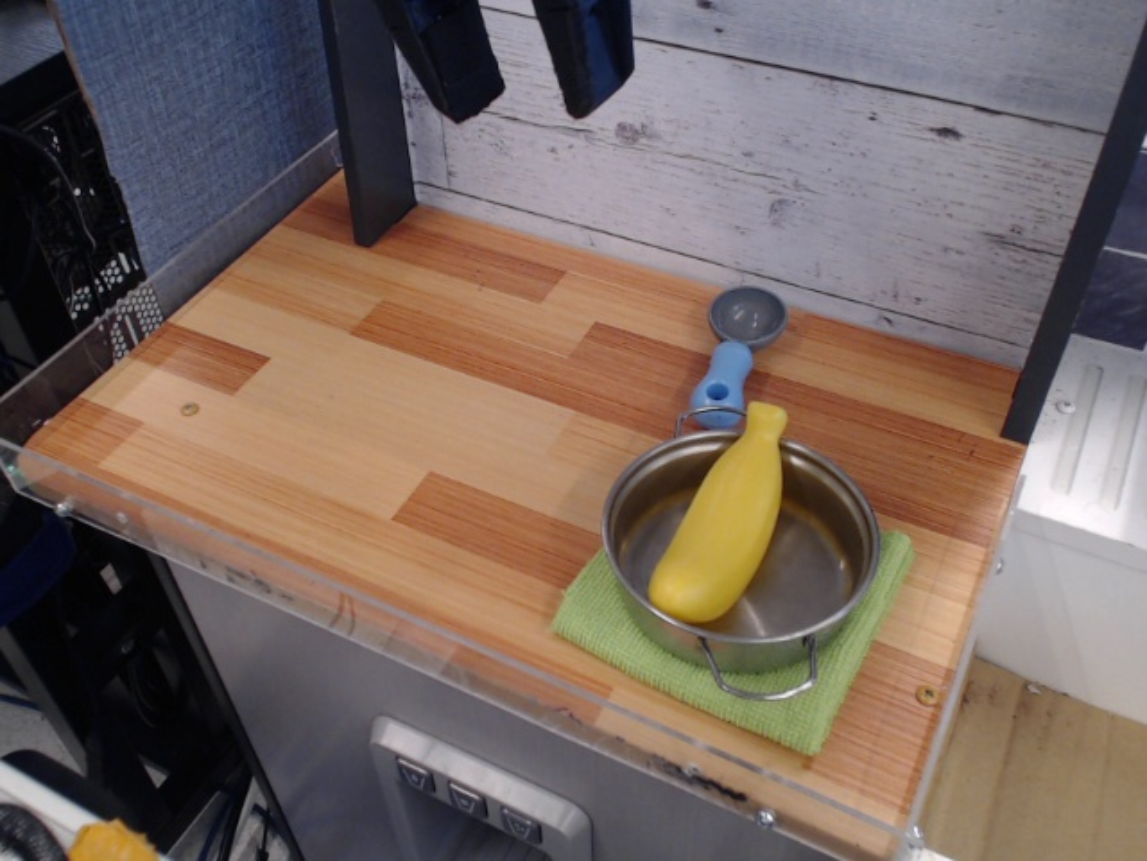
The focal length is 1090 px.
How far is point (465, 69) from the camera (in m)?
0.36
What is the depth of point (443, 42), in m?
0.35
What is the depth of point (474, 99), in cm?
36.7
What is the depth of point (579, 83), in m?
0.32
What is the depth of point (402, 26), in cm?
34.5
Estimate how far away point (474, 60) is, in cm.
36.4
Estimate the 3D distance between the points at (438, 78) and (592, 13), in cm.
5.9
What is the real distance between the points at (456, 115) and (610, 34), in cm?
6.2
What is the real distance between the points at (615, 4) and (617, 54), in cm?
1.6
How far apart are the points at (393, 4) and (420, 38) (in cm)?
1.3
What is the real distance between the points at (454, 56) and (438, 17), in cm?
1.3
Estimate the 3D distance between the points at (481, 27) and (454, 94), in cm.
2.6
